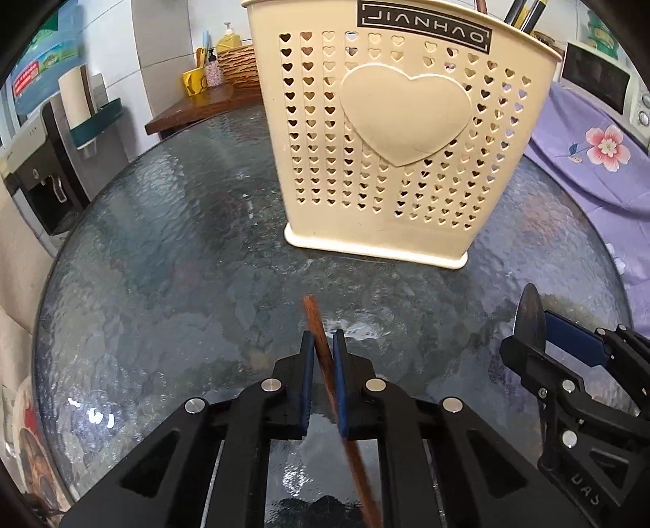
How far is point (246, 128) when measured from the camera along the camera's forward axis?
0.330 m

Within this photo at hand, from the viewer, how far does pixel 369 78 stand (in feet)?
0.251

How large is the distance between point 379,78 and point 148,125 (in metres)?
0.750

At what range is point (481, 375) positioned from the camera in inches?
4.58

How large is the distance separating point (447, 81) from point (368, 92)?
0.034 m

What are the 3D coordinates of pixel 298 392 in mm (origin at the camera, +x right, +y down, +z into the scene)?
(-9, 41, 78)

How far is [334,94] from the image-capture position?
8.6 centimetres

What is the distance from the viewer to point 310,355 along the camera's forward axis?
0.100 m

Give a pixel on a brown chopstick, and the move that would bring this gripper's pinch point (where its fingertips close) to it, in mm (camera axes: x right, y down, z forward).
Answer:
(321, 345), offset (-1, 1, -12)

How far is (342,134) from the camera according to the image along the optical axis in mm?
101

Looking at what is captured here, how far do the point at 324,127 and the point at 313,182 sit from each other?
3.6cm

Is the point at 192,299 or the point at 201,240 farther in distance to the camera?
the point at 201,240

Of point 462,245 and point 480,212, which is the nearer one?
point 480,212

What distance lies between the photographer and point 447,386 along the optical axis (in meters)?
0.115

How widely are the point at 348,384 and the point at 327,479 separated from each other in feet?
0.197

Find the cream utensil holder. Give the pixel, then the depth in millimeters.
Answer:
[406,134], 94 millimeters

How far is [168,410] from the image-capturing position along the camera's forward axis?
0.345ft

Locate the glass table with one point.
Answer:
(163, 244)

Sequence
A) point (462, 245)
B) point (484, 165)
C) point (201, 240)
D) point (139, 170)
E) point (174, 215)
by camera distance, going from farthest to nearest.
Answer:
point (139, 170) → point (174, 215) → point (201, 240) → point (462, 245) → point (484, 165)

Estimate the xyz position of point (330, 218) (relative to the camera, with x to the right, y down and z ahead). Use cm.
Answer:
(0.3, -3.3, 15.0)
